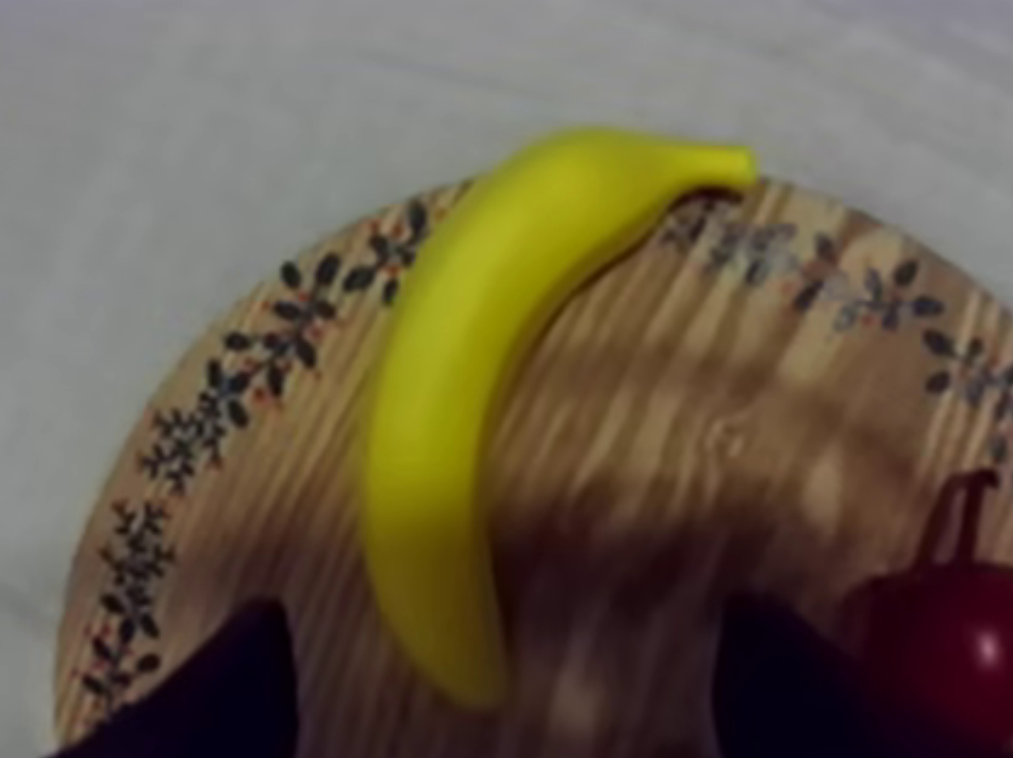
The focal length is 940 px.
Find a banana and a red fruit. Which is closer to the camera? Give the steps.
Banana: at (455, 428), depth ≈ 22.3 cm
Red fruit: at (968, 647), depth ≈ 19.5 cm
Compare the depths: 19.5 < 22.3
Closer: red fruit
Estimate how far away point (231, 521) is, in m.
0.26
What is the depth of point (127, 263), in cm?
29.3
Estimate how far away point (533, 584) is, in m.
0.25
